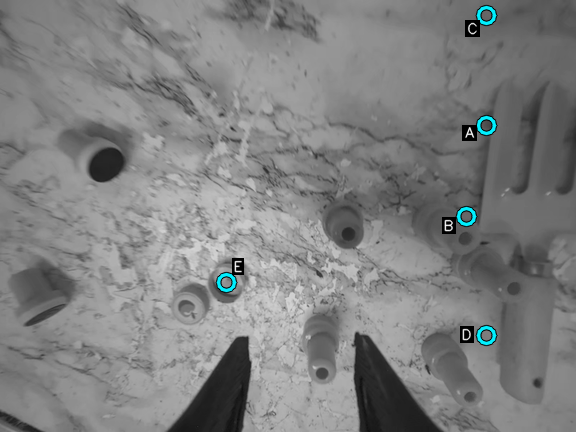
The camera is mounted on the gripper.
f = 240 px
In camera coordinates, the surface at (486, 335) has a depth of 6.9 inches.
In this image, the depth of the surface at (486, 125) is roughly 5.9 inches.
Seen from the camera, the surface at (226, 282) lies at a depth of 7.1 inches.
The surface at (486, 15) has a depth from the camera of 5.4 inches.
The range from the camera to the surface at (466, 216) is 6.3 inches.
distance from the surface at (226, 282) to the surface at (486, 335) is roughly 7.7 inches
